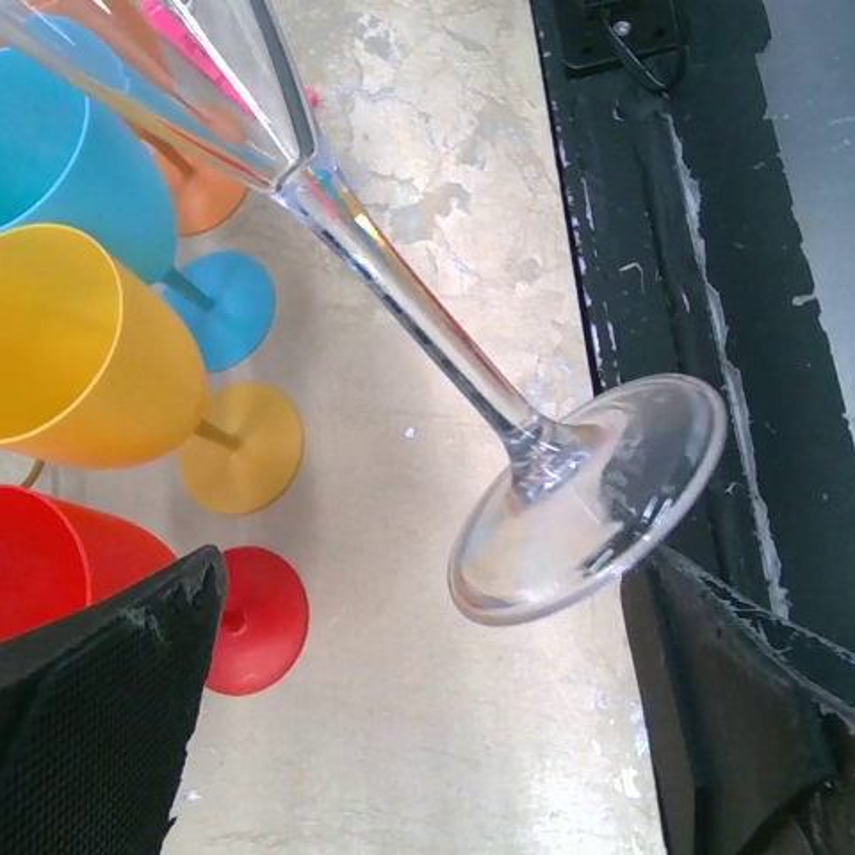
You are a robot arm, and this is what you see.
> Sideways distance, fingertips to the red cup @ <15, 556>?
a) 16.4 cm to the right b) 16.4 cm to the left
b
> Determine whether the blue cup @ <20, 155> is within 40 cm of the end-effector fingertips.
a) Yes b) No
a
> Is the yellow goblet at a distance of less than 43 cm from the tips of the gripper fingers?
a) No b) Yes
b
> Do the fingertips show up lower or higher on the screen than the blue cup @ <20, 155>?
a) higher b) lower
b
